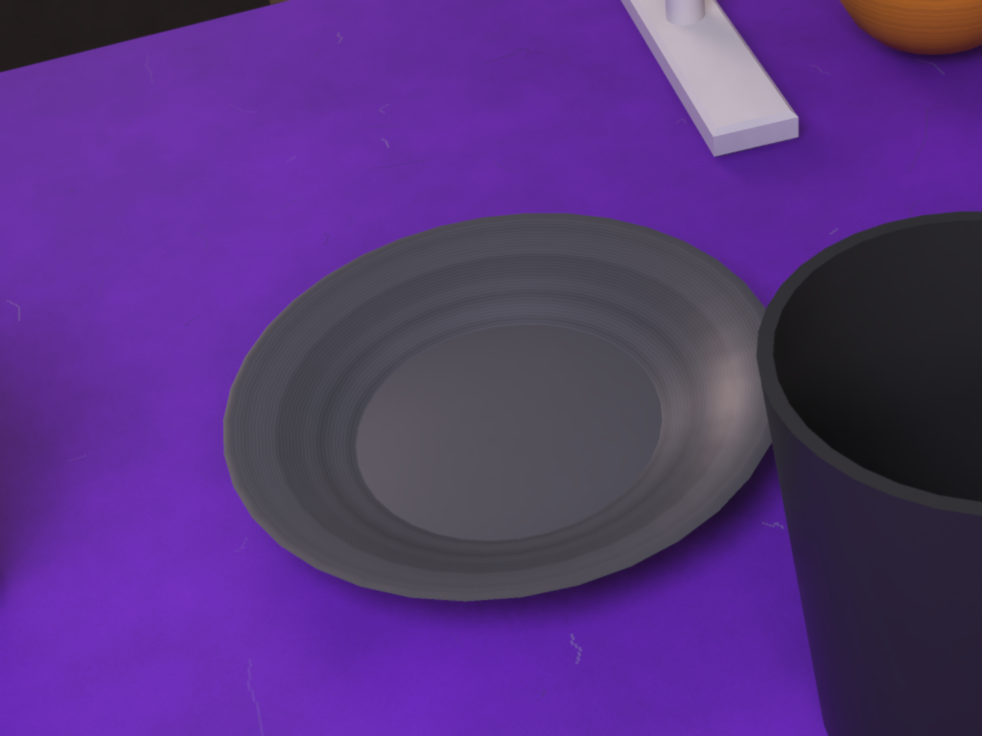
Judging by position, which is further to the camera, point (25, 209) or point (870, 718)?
point (25, 209)

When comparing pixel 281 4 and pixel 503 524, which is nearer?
pixel 503 524

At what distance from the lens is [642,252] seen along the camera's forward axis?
44.7 cm

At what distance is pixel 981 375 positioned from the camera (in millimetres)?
313

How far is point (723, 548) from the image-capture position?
0.381m

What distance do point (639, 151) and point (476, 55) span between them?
100 mm

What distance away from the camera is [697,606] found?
1.207ft

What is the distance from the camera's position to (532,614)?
373 mm

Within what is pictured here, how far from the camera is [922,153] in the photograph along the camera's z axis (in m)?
0.496

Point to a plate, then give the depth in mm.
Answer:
[501, 407], 426 mm

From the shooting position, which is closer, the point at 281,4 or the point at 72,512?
the point at 72,512

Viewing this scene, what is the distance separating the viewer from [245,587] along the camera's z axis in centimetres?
39.3

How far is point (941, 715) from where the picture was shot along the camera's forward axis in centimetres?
28.6

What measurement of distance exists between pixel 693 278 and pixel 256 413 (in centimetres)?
13.2

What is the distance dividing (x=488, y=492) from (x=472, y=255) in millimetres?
91

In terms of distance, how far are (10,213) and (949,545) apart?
403mm

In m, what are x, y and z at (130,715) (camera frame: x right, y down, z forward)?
(-0.089, 0.086, 0.367)

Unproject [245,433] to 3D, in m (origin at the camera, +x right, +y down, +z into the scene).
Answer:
(-0.068, 0.018, 0.409)
